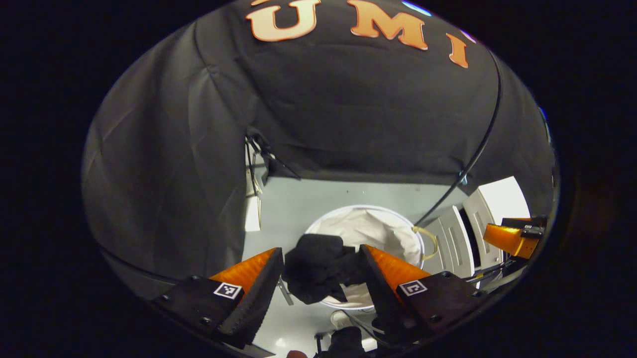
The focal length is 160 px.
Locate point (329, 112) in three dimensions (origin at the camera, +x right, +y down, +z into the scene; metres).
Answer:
(0.063, -0.420, 0.786)

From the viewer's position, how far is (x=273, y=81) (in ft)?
2.084

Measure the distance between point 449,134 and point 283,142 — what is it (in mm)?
1050

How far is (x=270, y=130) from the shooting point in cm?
89.0

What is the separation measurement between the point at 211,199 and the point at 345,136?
83.7 centimetres

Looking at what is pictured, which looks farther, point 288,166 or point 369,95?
point 288,166

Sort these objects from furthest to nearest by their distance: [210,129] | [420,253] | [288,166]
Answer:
[288,166] → [210,129] → [420,253]

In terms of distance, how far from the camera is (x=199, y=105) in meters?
0.500

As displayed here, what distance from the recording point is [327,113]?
792 millimetres

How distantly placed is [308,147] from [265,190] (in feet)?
1.569

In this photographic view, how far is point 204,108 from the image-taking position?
533mm

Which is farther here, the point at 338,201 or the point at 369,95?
the point at 338,201

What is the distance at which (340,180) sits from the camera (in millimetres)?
1125

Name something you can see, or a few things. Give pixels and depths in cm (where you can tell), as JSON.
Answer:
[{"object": "black clothes", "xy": [318, 270]}, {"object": "white round laundry hamper", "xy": [371, 209], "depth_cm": 55.3}]

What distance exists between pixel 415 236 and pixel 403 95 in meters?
0.719

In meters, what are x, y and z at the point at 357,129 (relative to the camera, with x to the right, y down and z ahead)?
(0.228, -0.337, 0.841)

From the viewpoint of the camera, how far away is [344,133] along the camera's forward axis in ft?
2.893

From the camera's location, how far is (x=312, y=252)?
0.401 metres
